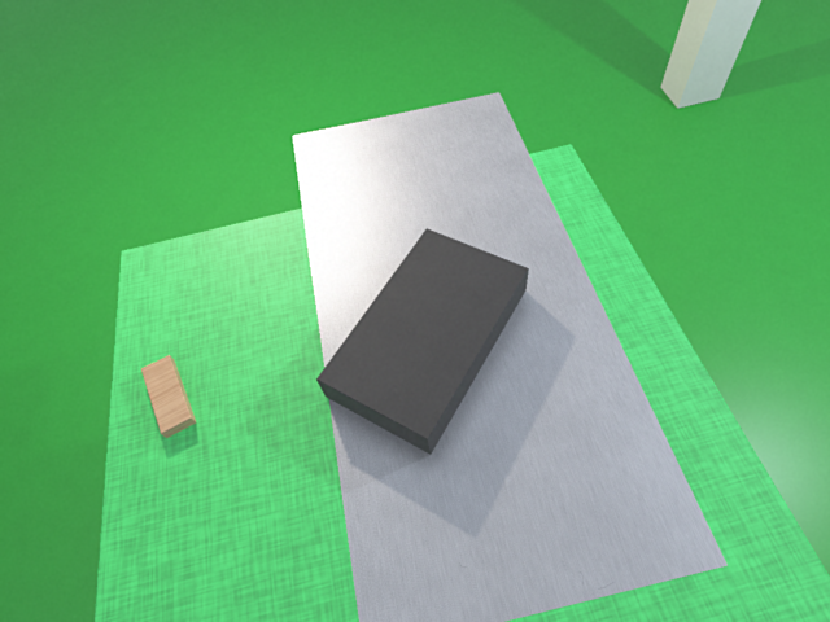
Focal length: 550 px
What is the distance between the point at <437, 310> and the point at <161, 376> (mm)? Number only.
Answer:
313
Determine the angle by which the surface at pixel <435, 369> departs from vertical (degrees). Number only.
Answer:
90
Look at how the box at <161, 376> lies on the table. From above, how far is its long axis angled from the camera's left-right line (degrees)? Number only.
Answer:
61
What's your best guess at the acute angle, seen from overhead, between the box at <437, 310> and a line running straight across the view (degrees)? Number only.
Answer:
59
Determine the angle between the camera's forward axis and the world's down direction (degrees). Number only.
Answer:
33
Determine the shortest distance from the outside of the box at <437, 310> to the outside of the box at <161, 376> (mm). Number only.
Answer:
140
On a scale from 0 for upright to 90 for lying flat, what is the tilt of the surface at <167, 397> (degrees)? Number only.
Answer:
90
